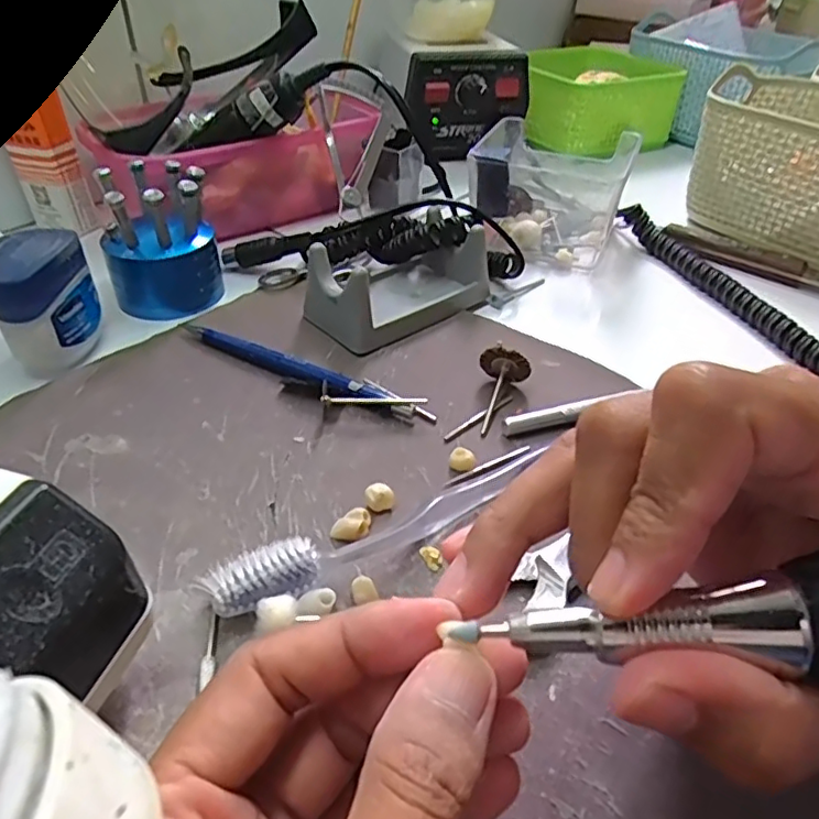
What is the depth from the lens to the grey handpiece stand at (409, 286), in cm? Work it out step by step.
Edge pixels: (303, 303), (490, 283)
True size parallel to the image plane ≈ 10.3 cm
Apparent size = √((490 − 303)² + (303 − 283)²) = 188 px
Focal length ≈ 640 px
Distance = focal length × true size / apparent size = 640 × 10.3 / 188 = 35.1 cm
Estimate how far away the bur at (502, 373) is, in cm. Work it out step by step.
Edge pixels: (530, 365), (480, 434)
True size parallel to the image plane ≈ 3.8 cm
Apparent size = √((530 − 480)² + (434 − 365)²) = 85 px
Distance = focal length × true size / apparent size = 640 × 3.8 / 85 = 28.6 cm
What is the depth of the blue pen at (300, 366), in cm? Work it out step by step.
Edge pixels: (187, 327), (383, 396)
True size parallel to the image plane ≈ 10.0 cm
Apparent size = √((383 − 187)² + (396 − 327)²) = 208 px
Distance = focal length × true size / apparent size = 640 × 10.0 / 208 = 30.8 cm
